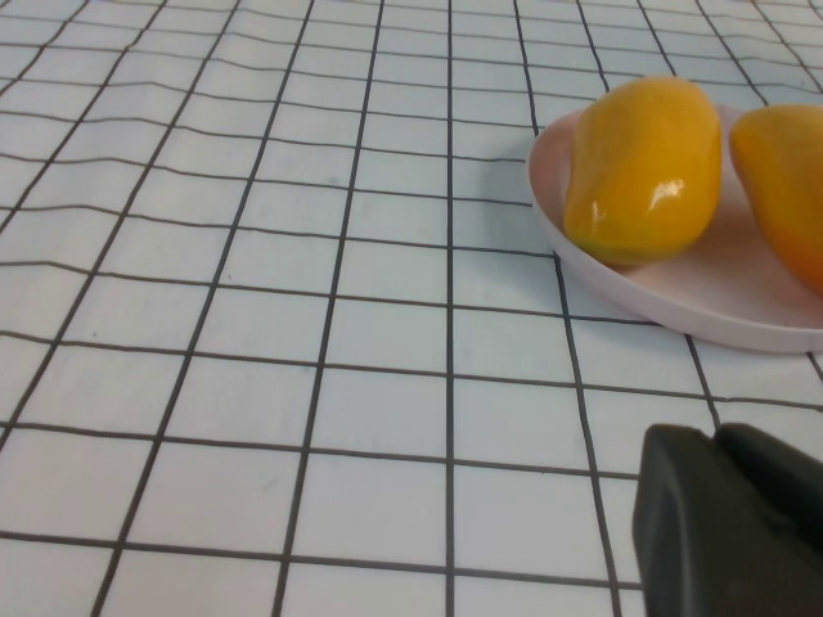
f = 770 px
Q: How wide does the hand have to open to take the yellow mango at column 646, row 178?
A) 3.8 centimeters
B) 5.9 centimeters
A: B)
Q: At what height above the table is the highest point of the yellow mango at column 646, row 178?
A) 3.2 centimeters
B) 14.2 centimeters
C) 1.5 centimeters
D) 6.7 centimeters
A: D)
